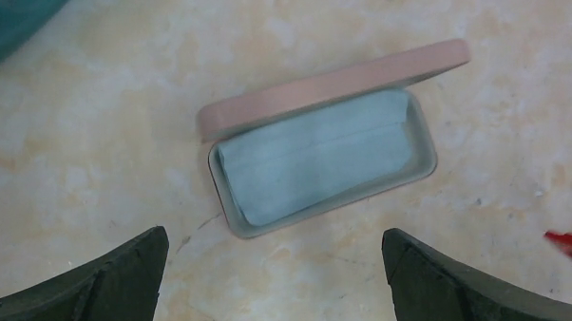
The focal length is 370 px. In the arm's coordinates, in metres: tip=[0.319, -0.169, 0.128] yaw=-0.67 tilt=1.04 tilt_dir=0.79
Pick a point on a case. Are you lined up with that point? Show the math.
Case: at (334, 85)
Spot straight below the gripper: (249, 243)
Gap right in the picture ≈ 0.035 m
Gap up in the picture ≈ 0.078 m
Picture right, in the arm's axes = (cos(yaw), sin(yaw)) = (cos(-0.67), sin(-0.67)) = (0.784, -0.621)
Picture up, in the arm's axes = (-sin(yaw), cos(yaw)) = (0.621, 0.784)
Move = gap right × picture right + gap up × picture up = 0.035 × (0.784, -0.621) + 0.078 × (0.621, 0.784) = (0.076, 0.039) m
Goal = tip + move = (0.319, -0.169) + (0.076, 0.039) = (0.395, -0.130) m
Length of the move = √(0.076² + 0.039²) = 0.085 m
Lined up (within 0.02 m)? 0.085 ≥ 0.02, so no
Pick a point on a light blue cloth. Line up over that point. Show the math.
Light blue cloth: at (315, 157)
Spot straight below the gripper: (249, 243)
Gap right in the picture ≈ 0.048 m
Gap up in the picture ≈ 0.061 m
Picture right, in the arm's axes = (cos(yaw), sin(yaw)) = (cos(-0.67), sin(-0.67)) = (0.784, -0.621)
Picture up, in the arm's axes = (-sin(yaw), cos(yaw)) = (0.621, 0.784)
Move = gap right × picture right + gap up × picture up = 0.048 × (0.784, -0.621) + 0.061 × (0.621, 0.784) = (0.076, 0.018) m
Goal = tip + move = (0.319, -0.169) + (0.076, 0.018) = (0.395, -0.151) m
Length of the move = √(0.076² + 0.018²) = 0.078 m
Lined up before moving (within 0.02 m)? 0.078 ≥ 0.02, so no
